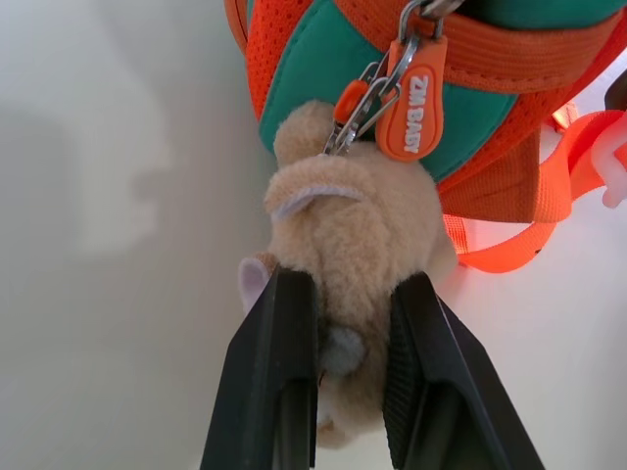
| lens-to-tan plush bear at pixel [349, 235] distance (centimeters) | 7.5 |
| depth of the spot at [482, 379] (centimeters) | 6.1 |
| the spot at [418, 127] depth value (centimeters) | 7.7 |
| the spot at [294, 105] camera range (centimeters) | 9.9 |
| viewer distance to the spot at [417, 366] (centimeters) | 6.1 |
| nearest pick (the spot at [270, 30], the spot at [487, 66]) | spot at [487, 66] |
